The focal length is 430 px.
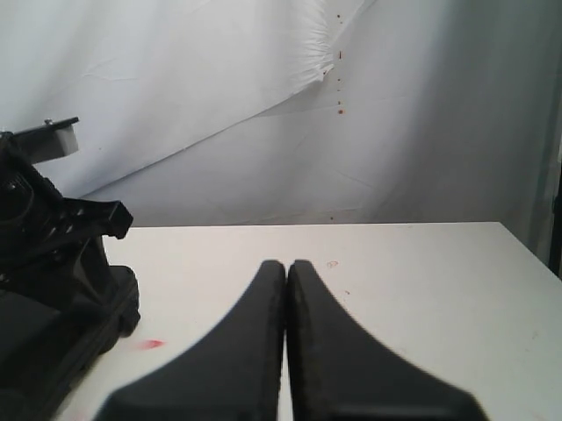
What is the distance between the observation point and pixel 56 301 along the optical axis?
37.1 cm

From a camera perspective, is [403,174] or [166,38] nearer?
[166,38]

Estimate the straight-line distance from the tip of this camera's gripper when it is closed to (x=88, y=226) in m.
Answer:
0.279

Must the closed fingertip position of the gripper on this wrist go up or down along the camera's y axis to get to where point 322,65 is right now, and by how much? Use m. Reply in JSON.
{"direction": "up", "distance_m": 0.296}

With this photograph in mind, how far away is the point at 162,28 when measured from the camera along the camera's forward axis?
856 millimetres

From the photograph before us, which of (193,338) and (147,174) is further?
(147,174)

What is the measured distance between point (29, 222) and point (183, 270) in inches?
11.02

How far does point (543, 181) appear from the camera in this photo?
3.205 feet

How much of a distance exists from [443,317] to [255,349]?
0.468m

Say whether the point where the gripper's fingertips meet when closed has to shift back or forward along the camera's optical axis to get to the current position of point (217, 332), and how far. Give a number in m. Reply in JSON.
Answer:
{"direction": "back", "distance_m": 0.042}

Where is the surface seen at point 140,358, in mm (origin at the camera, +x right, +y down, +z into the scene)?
(-140, 165, 435)

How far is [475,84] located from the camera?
2.989 ft

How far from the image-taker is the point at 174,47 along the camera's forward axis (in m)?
0.870

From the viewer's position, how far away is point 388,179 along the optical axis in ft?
3.233

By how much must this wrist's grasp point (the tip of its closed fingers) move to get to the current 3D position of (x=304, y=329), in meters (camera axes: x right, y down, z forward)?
(0.003, -0.008, -0.040)

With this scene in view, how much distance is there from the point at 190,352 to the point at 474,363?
0.426m

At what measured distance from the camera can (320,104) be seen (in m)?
0.924

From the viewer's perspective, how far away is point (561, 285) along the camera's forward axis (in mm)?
541

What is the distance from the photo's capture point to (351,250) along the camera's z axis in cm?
63.1

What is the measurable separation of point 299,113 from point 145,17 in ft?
1.176

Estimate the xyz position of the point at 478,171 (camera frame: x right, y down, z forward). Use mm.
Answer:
(444, -49, 978)

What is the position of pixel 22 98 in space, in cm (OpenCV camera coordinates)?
(-52.8, -19.4, 89.6)

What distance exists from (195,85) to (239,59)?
0.348 ft

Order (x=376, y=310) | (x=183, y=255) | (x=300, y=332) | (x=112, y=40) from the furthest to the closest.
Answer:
(x=112, y=40), (x=183, y=255), (x=376, y=310), (x=300, y=332)

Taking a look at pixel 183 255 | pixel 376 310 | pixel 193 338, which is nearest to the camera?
pixel 193 338

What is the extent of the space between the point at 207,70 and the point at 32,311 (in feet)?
1.978
